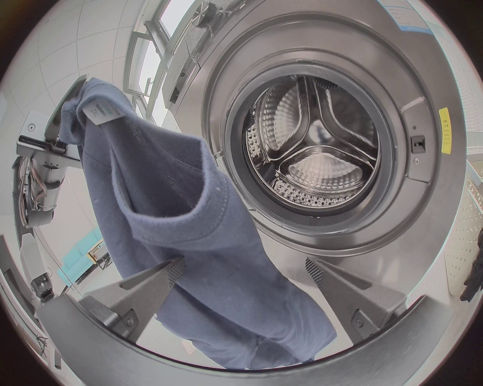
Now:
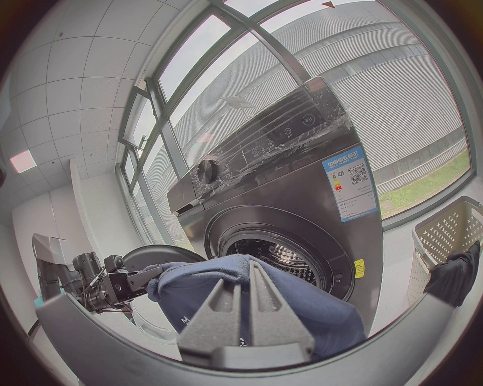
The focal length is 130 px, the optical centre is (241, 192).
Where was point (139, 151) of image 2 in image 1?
[146, 97]
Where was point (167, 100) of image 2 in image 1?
[170, 36]
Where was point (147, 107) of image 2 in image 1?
[150, 50]
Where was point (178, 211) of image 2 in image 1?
[172, 98]
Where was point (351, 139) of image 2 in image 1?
out of view
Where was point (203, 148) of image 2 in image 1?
hidden
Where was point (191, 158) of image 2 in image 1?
hidden
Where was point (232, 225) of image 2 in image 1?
[237, 75]
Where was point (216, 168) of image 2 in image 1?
[215, 6]
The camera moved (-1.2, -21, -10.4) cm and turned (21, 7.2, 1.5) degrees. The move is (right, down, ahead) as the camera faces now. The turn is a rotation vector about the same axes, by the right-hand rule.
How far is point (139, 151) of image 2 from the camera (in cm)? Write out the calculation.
In image 1: (146, 97)
Lens distortion: too large to triangulate
Estimated depth ≈ 216.1 cm
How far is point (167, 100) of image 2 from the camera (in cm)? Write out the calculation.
In image 1: (170, 36)
Lens distortion: too large to triangulate
Estimated depth ≈ 142.0 cm
